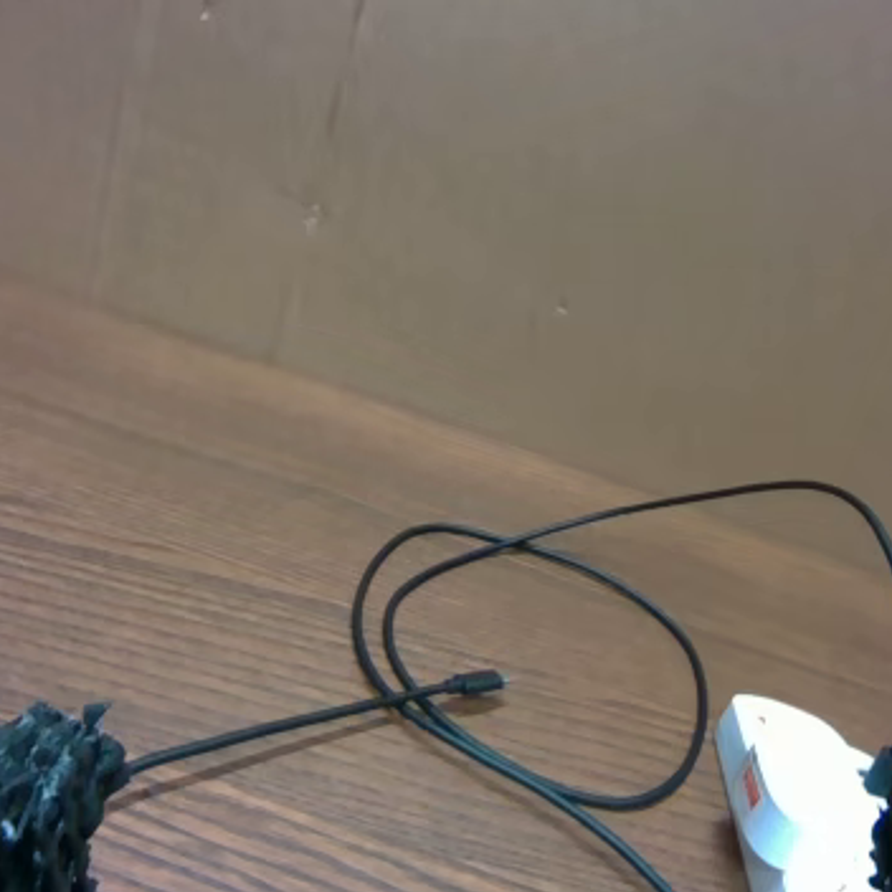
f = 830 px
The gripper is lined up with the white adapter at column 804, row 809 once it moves 11.3 cm to the right and 17.9 cm down.
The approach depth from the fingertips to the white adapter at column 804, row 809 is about 15.4 cm.
